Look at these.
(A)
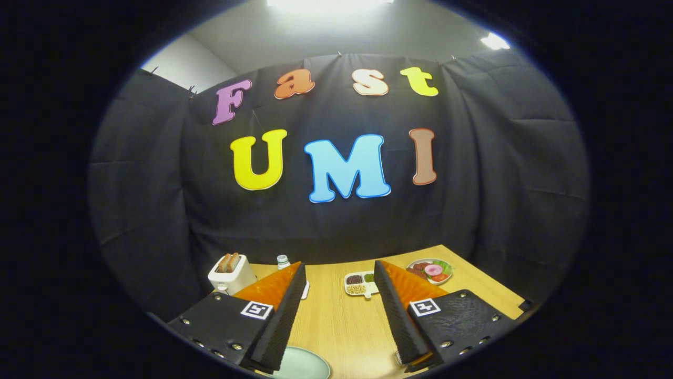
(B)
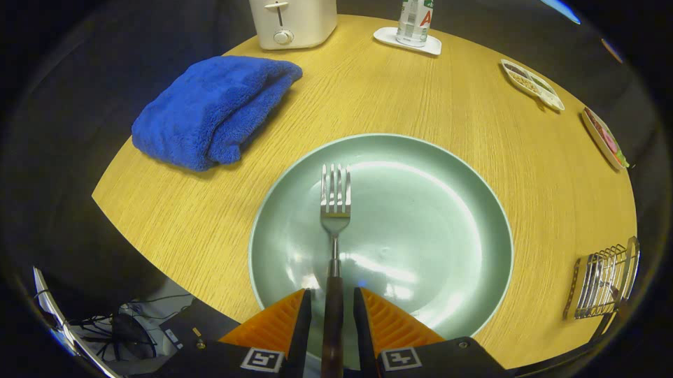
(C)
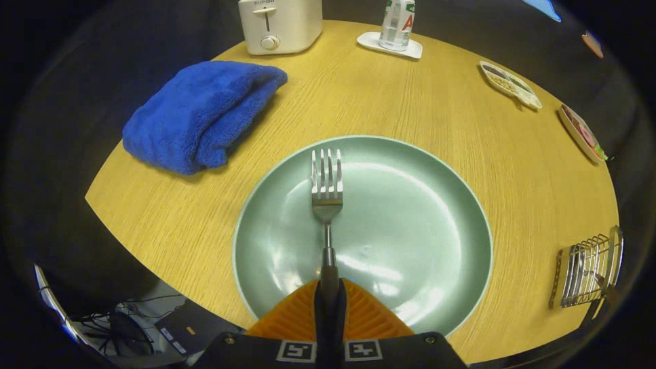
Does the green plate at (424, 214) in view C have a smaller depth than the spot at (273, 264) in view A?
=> Yep.
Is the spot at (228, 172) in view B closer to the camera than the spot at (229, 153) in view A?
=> Yep.
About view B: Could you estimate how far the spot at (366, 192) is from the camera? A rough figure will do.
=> ~180 mm.
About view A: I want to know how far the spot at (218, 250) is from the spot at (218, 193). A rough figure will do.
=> ~365 mm.
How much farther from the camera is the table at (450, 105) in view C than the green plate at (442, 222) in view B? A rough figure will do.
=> 94 mm.
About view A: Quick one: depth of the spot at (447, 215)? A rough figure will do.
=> ~764 mm.
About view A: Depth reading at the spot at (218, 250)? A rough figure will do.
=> ~683 mm.
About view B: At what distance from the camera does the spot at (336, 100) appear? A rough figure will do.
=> ~244 mm.
